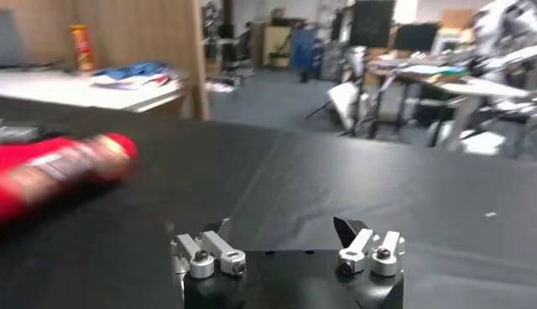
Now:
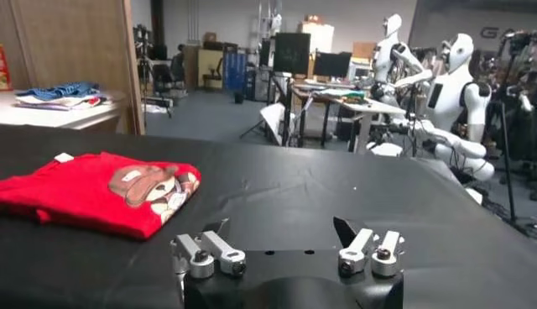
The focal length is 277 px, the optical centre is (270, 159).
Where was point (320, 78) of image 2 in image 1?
[399, 53]
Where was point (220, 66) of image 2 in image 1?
[287, 43]
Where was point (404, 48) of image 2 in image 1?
[522, 10]
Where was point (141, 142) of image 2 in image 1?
[205, 129]
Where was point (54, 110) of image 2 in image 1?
[123, 90]
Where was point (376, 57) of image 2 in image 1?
[479, 25]
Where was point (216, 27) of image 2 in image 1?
[284, 2]
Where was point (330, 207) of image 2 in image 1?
[459, 246]
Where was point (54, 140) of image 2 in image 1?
[116, 124]
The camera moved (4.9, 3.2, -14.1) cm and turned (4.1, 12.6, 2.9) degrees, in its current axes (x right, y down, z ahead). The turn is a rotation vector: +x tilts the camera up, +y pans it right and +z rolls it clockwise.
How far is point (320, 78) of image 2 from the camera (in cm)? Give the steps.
Match in image 1: (399, 53)
Lens distortion: small
Corrected for the turn = (399, 53) rotated by (-4.1, -12.6, -2.9) degrees = (324, 77)
Parallax in x = 324 - 320 = 4 px, too small to triangulate
Depth ≈ 405.4 cm
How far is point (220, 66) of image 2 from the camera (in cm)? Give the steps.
Match in image 1: (287, 43)
Lens distortion: small
Corrected for the turn = (287, 43) rotated by (-4.1, -12.6, -2.9) degrees = (221, 65)
Parallax in x = 221 - 220 = 1 px, too small to triangulate
Depth ≈ 710.2 cm
